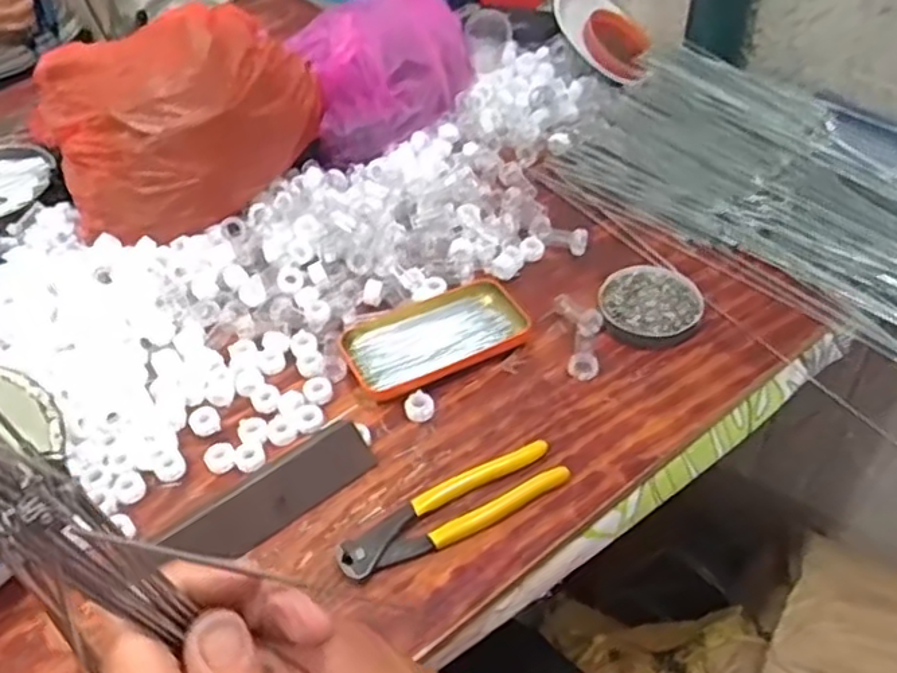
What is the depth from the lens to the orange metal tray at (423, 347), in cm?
65.6
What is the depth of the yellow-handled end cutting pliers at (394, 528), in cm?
55.1
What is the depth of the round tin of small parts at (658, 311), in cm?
66.4
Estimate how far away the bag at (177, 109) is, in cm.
71.7
